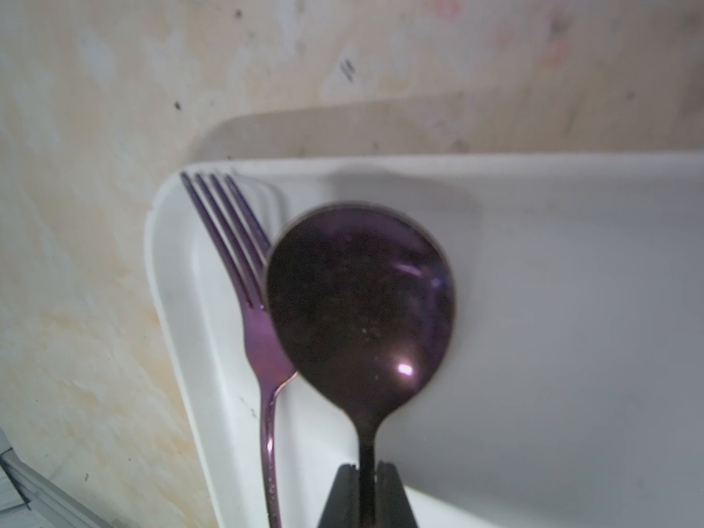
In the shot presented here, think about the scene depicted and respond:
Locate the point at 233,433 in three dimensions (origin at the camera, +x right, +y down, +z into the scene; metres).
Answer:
(-0.046, 0.063, 0.129)

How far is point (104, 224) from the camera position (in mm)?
129

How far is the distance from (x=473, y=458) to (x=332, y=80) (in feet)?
0.287

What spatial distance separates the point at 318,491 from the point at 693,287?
0.116 metres

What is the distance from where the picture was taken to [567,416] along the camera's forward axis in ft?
0.207

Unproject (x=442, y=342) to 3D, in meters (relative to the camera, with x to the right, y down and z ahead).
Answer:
(0.020, 0.016, 0.070)

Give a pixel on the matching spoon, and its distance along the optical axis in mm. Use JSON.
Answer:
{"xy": [361, 300], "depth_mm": 73}

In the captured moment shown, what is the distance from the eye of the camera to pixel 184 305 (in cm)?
11.1

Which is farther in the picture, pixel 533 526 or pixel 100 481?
pixel 100 481

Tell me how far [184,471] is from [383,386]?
6.06 inches

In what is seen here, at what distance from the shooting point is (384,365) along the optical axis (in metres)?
0.075

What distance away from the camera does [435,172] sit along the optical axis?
61mm

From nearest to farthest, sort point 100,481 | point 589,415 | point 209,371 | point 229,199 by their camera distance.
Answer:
1. point 589,415
2. point 229,199
3. point 209,371
4. point 100,481

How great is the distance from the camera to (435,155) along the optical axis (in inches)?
2.44

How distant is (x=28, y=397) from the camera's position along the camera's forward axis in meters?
0.269

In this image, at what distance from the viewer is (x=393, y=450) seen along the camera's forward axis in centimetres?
8.8

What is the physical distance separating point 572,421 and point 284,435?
85 millimetres

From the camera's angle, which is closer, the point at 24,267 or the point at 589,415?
the point at 589,415
